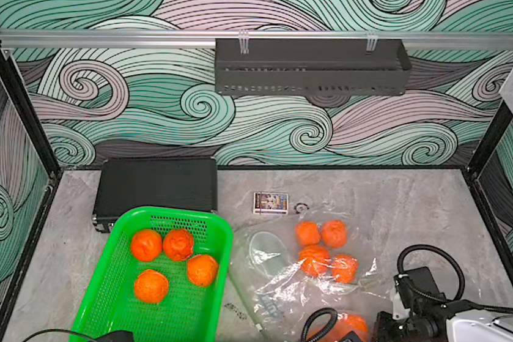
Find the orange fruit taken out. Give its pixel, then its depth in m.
(146, 245), 0.987 m
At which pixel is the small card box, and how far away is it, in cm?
(265, 203), 113.5 cm
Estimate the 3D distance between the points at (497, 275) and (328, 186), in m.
0.448
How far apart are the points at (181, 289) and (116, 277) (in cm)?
14.4
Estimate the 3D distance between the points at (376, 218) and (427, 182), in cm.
21.2
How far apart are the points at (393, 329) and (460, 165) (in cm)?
67.2
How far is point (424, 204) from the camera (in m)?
1.156
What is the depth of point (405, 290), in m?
0.759
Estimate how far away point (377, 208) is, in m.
1.148
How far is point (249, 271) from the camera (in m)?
1.020
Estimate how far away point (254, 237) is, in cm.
103.9
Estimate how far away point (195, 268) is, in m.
0.951
